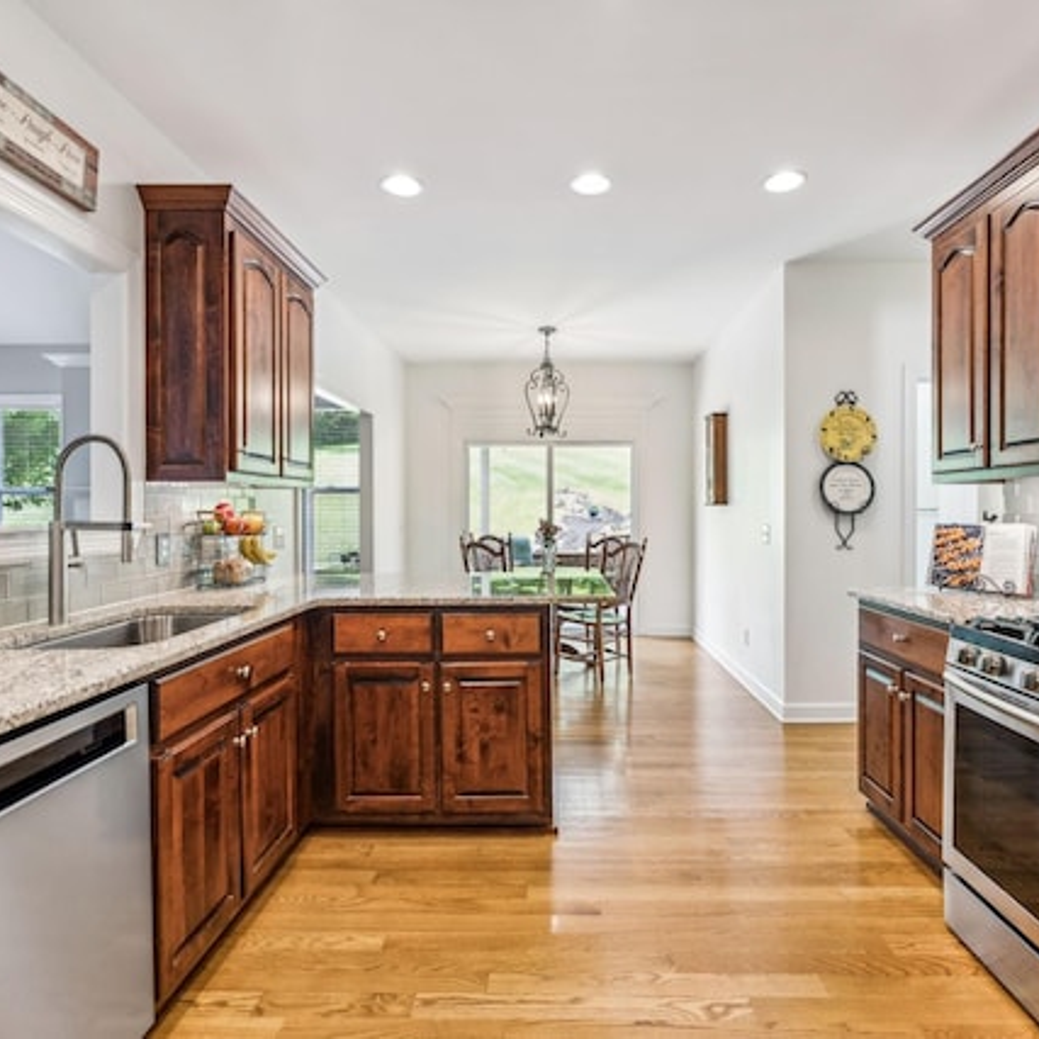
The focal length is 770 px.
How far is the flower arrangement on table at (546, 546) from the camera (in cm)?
397.3
